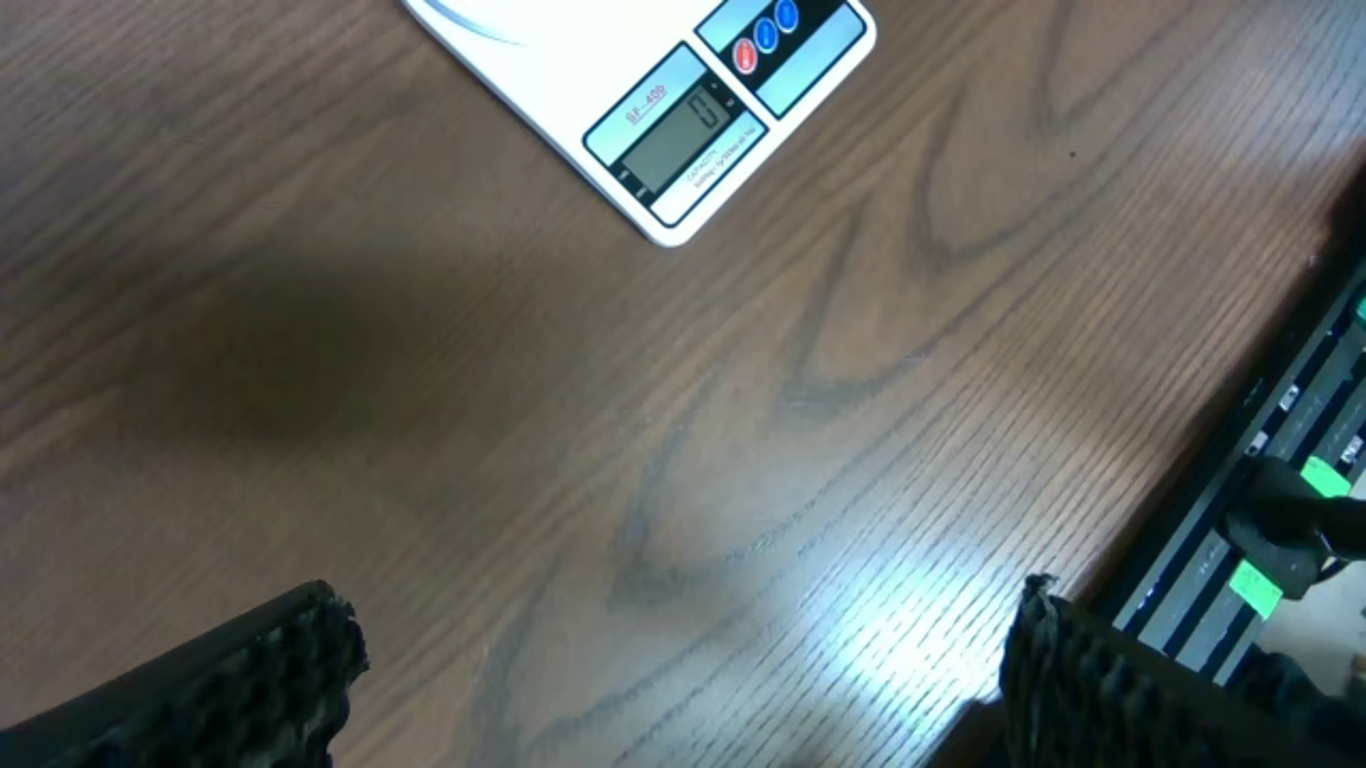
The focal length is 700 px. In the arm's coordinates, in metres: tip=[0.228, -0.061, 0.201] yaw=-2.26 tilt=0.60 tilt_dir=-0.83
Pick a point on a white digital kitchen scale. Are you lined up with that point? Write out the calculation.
White digital kitchen scale: pixel (666, 86)
Going straight down, the gripper lands at: (638, 526)
Gap right in the image ≈ 0.008 m
Gap up in the image ≈ 0.192 m
Image right, in the arm's axes = (cos(yaw), sin(yaw)) = (cos(-2.26), sin(-2.26)) = (-0.636, -0.772)
Image up, in the arm's axes = (-sin(yaw), cos(yaw)) = (0.772, -0.636)
Move = gap right · image right + gap up · image up = 0.008 · (-0.636, -0.772) + 0.192 · (0.772, -0.636) = (0.143, -0.128) m
New position = tip + move = (0.228, -0.061) + (0.143, -0.128) = (0.371, -0.189) m
Length of the move = √(0.143² + (-0.128)²) = 0.192 m
Lined up (within 0.02 m)? 0.192 ≥ 0.02, so no
